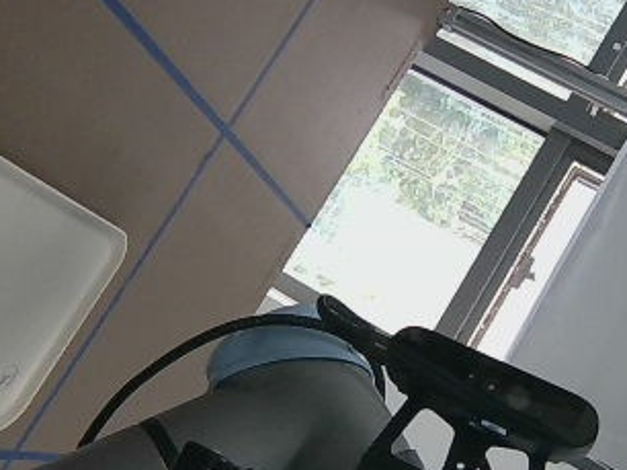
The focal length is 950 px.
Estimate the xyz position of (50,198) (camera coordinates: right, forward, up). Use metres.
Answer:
(-0.220, 0.832, 0.031)

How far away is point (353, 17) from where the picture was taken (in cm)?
117.7

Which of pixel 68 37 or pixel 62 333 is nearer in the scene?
pixel 68 37

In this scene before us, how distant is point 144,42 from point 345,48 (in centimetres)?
41.4

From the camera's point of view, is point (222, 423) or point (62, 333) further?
point (62, 333)

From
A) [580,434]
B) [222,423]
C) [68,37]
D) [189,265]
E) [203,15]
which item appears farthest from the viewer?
[189,265]

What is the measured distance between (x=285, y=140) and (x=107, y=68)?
1.316ft

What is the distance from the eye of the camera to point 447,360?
37.3 cm

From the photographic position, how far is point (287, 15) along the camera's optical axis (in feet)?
3.38

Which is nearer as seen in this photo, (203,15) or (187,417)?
(187,417)

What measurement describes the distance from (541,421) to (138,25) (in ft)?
1.90

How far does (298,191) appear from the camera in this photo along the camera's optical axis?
4.325 feet

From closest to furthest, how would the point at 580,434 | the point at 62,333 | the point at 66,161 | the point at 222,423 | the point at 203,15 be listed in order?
the point at 580,434 → the point at 222,423 → the point at 66,161 → the point at 203,15 → the point at 62,333

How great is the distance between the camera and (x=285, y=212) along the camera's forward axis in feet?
4.29

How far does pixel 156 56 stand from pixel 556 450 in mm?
610

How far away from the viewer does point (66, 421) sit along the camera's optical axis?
3.523ft

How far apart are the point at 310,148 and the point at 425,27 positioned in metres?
0.30

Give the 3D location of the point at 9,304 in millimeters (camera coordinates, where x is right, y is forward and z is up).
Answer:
(-264, 865, -61)

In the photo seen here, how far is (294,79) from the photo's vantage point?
1127 millimetres

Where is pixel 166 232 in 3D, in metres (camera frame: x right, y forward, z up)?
(-0.157, 1.052, 0.002)

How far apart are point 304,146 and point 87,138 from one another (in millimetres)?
446

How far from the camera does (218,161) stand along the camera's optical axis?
106.8cm

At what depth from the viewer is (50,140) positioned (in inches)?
31.56
